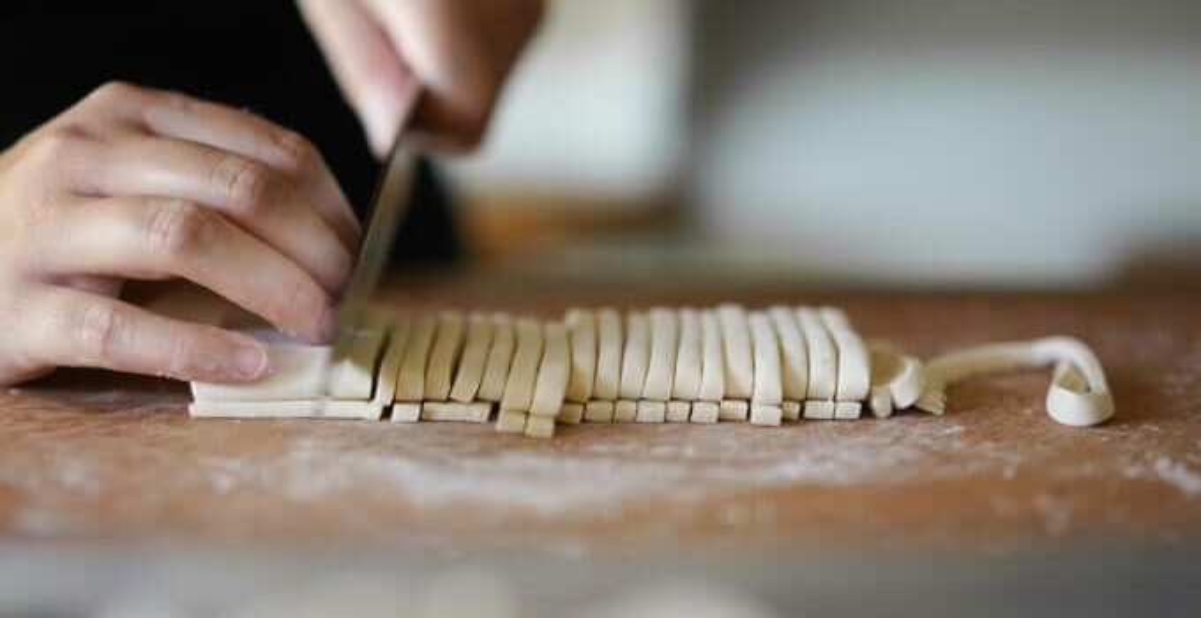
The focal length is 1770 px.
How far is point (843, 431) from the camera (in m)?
0.49
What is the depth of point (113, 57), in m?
0.67
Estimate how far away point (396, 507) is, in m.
0.45
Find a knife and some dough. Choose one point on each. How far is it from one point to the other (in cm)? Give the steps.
Knife: at (378, 232), depth ~ 54.3 cm
Dough: at (1065, 382), depth ~ 51.2 cm
Gap in the image plane ~ 20.8 cm
Depth gap = 54.3 - 51.2 = 3.1 cm
Total distance = sqrt(gap in the image plane**2 + depth gap**2) = sqrt(20.8**2 + 3.1**2) = 21.0 cm
